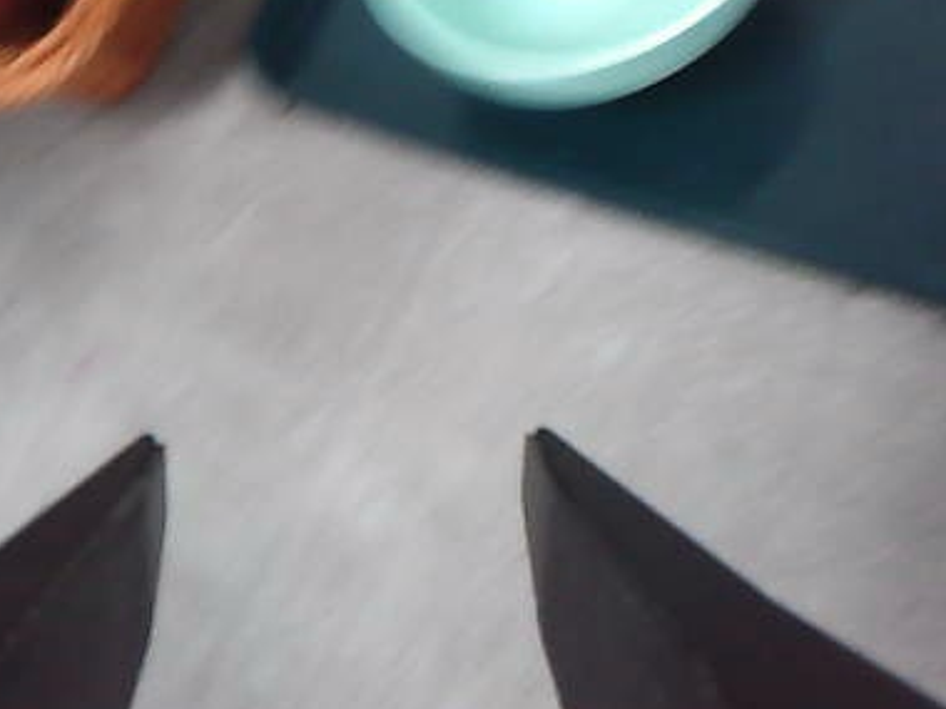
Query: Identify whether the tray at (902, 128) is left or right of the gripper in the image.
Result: Right.
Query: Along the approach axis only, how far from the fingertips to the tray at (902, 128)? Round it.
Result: 8 inches.
